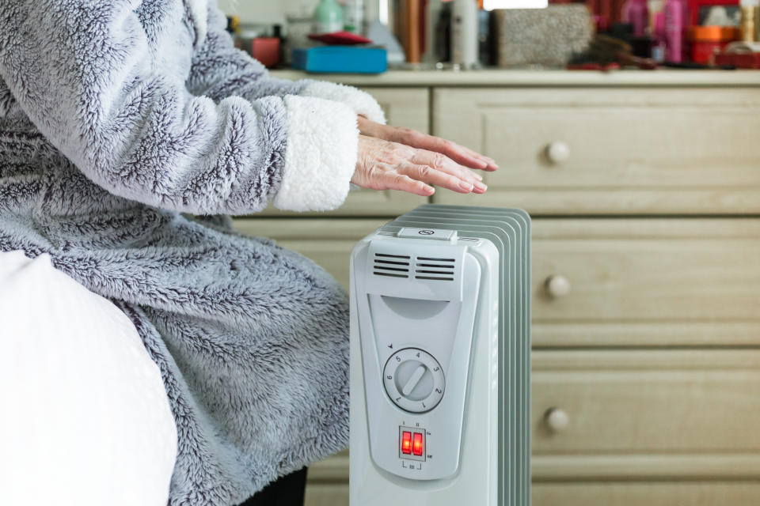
**The white fleece cuff at (317, 154) is how far from the camera? I need it in cm.**
121 centimetres

**I'd like the distance from the camera to the heater dial at (414, 380). I need it in cm.**
120 centimetres

**Report the depth value at the spot at (421, 357). I need it in cm.**
120 centimetres

**Straight-line distance, the heater dial at (414, 380) to the white fleece cuff at (317, 154)? I need it in cm.**
26 centimetres

**At what distance from the camera does the spot at (250, 180) appear? I need it in cm.**
121 centimetres

**How far off is the spot at (357, 151) from whoever took this picture? I need it in cm.**
125 centimetres

**Looking at this photo, what's the depth of the spot at (219, 409)? I need it in cm.**
136 centimetres

